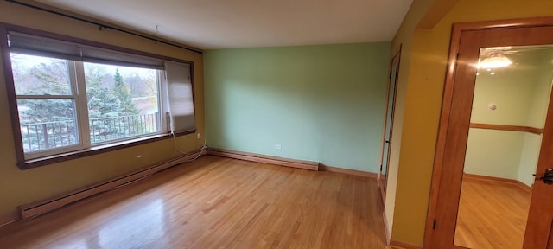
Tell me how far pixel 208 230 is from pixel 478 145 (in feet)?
8.53

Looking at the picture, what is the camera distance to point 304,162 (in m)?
4.29

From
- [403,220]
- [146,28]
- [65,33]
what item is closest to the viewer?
[403,220]

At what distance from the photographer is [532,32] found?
1.54 m

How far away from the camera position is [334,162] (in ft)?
13.5

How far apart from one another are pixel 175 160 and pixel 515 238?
460cm

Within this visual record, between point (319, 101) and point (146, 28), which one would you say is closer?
point (146, 28)

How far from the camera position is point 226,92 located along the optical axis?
4805 millimetres

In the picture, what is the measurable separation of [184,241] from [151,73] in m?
3.01

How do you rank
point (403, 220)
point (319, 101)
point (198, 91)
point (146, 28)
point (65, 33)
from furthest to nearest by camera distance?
point (198, 91), point (319, 101), point (146, 28), point (65, 33), point (403, 220)

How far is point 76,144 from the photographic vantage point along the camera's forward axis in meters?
2.91

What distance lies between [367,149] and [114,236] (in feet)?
12.1

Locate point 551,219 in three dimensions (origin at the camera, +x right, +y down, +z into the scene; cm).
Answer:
(209, 72, 168)

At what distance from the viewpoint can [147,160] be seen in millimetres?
3805

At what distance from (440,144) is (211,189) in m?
2.86

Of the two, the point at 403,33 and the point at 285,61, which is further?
the point at 285,61

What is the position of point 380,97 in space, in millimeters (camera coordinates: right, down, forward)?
(1736, -454, 3672)

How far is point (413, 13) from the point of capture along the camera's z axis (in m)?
1.92

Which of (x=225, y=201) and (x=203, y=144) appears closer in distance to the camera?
(x=225, y=201)

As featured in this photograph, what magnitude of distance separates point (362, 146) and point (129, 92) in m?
4.04

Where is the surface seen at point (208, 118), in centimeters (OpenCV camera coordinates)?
(-157, -15, 509)

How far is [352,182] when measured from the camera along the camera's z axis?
365 cm

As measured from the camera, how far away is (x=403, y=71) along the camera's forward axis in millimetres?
2162
